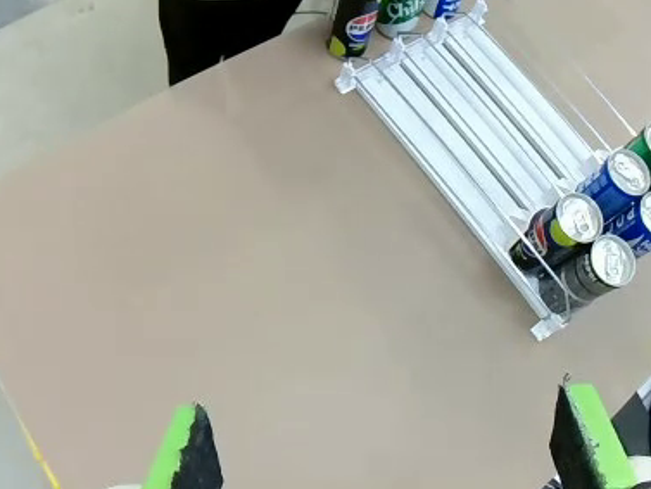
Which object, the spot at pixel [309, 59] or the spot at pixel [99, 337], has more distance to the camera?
the spot at pixel [309, 59]
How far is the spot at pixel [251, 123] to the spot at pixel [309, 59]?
about 4.6 inches
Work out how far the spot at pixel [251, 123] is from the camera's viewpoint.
about 27.1 inches
